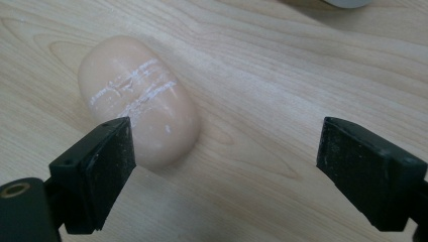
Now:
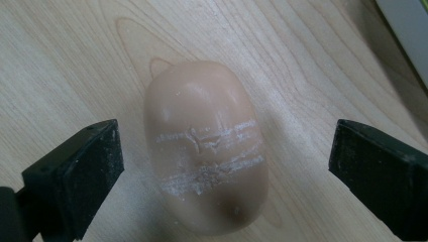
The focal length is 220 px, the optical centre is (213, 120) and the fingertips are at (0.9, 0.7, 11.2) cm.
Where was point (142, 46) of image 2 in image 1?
[73, 55]
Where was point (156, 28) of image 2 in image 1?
[78, 39]
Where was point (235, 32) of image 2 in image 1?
[132, 15]
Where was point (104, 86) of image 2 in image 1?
[57, 94]
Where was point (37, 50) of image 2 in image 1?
[5, 91]
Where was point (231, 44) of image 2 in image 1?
[132, 24]
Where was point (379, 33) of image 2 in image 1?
out of view
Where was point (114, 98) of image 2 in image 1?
[67, 100]
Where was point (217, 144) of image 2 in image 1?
[131, 84]
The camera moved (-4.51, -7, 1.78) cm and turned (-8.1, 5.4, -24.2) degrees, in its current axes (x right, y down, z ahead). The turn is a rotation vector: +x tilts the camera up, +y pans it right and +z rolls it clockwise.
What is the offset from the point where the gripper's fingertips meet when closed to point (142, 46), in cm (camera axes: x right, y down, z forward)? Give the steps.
Match in image 1: (73, 55)
Lens distortion: small
Corrected for the turn = (73, 55) rotated by (8.1, -5.4, 24.2) degrees = (83, -51)
Disparity in y = -51 − 46 = -97 px
Pixels from centre = -51 − 120 = -171 px
Depth = (focal length × move down − pixels from centre × move ahead) ÷ disparity = (220 × (-7) − (-171) × 1.78) ÷ (-97) = (-1540 − (-304.38)) ÷ (-97) = -1235.62 ÷ (-97) = 12.7 cm
Right of the camera = (x − centre x) × depth ÷ focal length = (142 − 213) × 12.7 ÷ 220 = -4.1 cm
Down from the camera = (y − centre y) × depth ÷ focal length = (46 − 120) × 12.7 ÷ 220 = -4.3 cm
Offset = (right, down, depth) − fingertips = (-4.1, -4.3, 12.7) − (0.9, 0.7, 11.2) = (-5.0, -5.0, 1.5) cm
Is that point where the fingertips would close? no
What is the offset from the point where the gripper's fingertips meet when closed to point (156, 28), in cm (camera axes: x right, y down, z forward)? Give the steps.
Match in image 1: (78, 39)
Lens distortion: small
Corrected for the turn = (78, 39) rotated by (8.1, -5.4, 24.2) degrees = (95, -66)
Disparity in y = -66 − 28 = -94 px
Pixels from centre = -66 − 120 = -186 px
Depth = (focal length × move down − pixels from centre × move ahead) ÷ disparity = (220 × (-7) − (-186) × 1.78) ÷ (-94) = (-1540 − (-331.08)) ÷ (-94) = -1208.92 ÷ (-94) = 12.9 cm
Right of the camera = (x − centre x) × depth ÷ focal length = (156 − 213) × 12.9 ÷ 220 = -3.3 cm
Down from the camera = (y − centre y) × depth ÷ focal length = (28 − 120) × 12.9 ÷ 220 = -5.4 cm
Offset = (right, down, depth) − fingertips = (-3.3, -5.4, 12.9) − (0.9, 0.7, 11.2) = (-4.2, -6.1, 1.7) cm
Is that point where the fingertips would close? no
